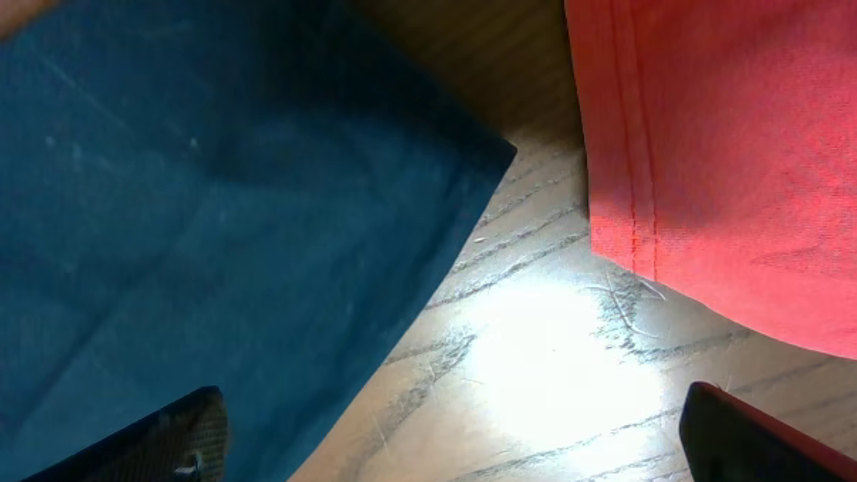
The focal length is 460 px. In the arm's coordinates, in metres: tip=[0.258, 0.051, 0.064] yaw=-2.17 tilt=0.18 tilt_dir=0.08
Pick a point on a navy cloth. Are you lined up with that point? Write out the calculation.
Navy cloth: at (250, 177)
Going straight down, the gripper lands at: (476, 289)
Offset right in the picture: about -0.083 m
Offset up in the picture: about 0.040 m
Picture right, in the arm's axes = (cos(yaw), sin(yaw)) = (cos(-2.17), sin(-2.17)) = (-0.564, -0.826)
Picture up, in the arm's axes = (-sin(yaw), cos(yaw)) = (0.826, -0.564)
Move = offset right * picture right + offset up * picture up = -0.083 * (-0.564, -0.826) + 0.040 * (0.826, -0.564) = (0.080, 0.046) m
Goal = tip + move = (0.258, 0.051) + (0.080, 0.046) = (0.338, 0.097) m
Distance to move = sqrt(0.080^2 + 0.046^2) = 0.092 m
Lined up (within 0.02 m)? 0.092 >= 0.02, so no
